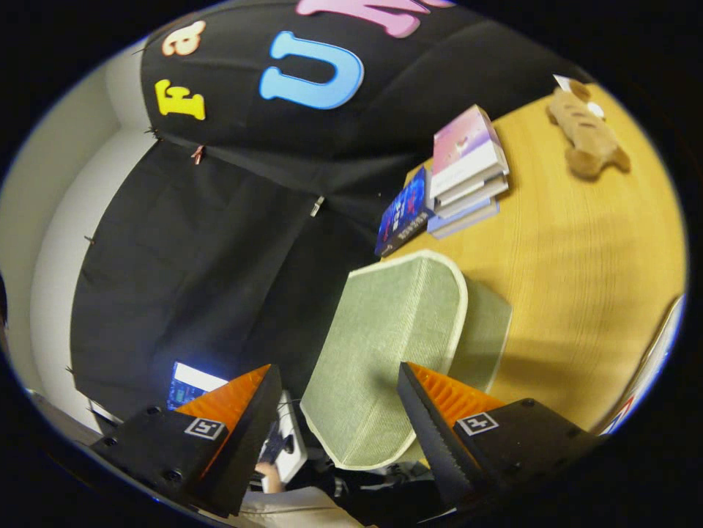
- deeper object, pixel [455, 405] vs the pale green woven-fabric storage box located at [389, 352]: The pale green woven-fabric storage box located at [389, 352]
- pixel [318, 197] observed depth: 111.9 cm
- range pixel [318, 197] to the pale green woven-fabric storage box located at [389, 352]: 104.2 cm
- camera depth of pixel [516, 193]: 33.7 cm
- pixel [285, 185] to pixel [455, 405] straight line: 120.8 cm
